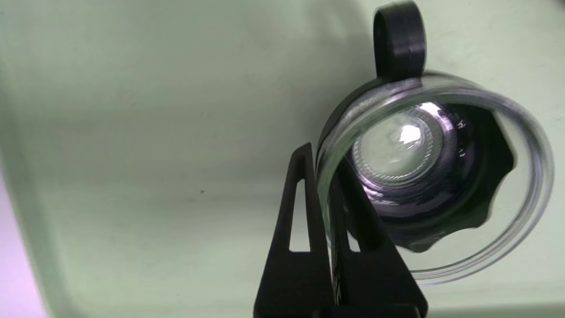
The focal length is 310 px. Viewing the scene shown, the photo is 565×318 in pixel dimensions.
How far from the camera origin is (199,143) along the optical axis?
6.04 inches

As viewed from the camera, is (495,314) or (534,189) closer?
(534,189)

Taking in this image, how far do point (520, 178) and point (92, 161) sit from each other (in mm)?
202

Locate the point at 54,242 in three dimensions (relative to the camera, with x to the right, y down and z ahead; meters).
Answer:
(-0.123, 0.045, 0.169)

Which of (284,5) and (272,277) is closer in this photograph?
(272,277)

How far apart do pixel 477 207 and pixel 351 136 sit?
6.0 centimetres

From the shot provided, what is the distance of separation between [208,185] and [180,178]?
1.4 centimetres

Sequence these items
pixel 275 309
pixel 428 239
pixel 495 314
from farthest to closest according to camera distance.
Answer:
1. pixel 495 314
2. pixel 428 239
3. pixel 275 309

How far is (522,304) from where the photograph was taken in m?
0.168

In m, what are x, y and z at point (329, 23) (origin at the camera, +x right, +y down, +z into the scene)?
(0.021, -0.060, 0.138)

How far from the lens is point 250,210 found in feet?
0.527

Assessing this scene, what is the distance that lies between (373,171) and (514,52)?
88 millimetres

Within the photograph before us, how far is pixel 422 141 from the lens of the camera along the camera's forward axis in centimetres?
11.7

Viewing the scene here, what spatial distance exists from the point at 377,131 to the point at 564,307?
0.161m

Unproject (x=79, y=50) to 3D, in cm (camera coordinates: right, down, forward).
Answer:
(-9.2, -5.0, 14.5)

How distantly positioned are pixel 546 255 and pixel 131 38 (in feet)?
0.775

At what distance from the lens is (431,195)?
0.390 ft

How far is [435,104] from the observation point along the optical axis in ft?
0.369

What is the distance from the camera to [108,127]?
153 mm

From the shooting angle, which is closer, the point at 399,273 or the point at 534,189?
the point at 399,273

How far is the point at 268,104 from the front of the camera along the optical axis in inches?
5.82

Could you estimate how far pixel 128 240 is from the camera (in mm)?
167

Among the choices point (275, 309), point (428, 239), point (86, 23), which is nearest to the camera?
point (275, 309)
